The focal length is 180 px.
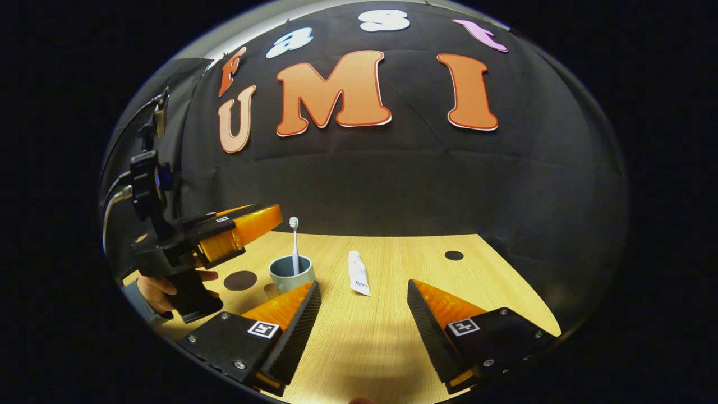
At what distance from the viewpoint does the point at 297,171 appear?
1.830ft

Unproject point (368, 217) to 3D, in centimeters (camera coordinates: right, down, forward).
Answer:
(2.6, 4.0, 57.8)

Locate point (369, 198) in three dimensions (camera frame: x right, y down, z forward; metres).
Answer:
(0.030, -0.028, 0.546)

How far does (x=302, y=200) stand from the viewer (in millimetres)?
602

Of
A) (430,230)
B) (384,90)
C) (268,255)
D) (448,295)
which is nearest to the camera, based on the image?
(448,295)

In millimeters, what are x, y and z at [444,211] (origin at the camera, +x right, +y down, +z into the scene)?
(261, 17, 510)

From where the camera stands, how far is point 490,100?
312 mm

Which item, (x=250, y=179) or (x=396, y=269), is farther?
(x=250, y=179)

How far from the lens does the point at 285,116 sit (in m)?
0.481

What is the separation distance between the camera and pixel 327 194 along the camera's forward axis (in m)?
0.570

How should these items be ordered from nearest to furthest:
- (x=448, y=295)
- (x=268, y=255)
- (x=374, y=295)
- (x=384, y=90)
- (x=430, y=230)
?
(x=448, y=295) < (x=374, y=295) < (x=384, y=90) < (x=268, y=255) < (x=430, y=230)

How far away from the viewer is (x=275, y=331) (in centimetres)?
6.2

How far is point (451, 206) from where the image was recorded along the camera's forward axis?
49.6cm

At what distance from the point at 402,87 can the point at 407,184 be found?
322 millimetres

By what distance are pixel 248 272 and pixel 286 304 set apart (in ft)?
1.300

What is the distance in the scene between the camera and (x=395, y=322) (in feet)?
0.780

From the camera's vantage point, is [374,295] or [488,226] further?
[488,226]

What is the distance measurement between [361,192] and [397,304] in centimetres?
37.0

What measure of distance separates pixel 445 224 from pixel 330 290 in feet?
1.348

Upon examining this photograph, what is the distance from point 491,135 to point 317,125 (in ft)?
1.671

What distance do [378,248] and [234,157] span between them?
0.709 m

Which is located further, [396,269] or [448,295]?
[396,269]

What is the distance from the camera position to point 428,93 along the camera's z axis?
0.362 metres
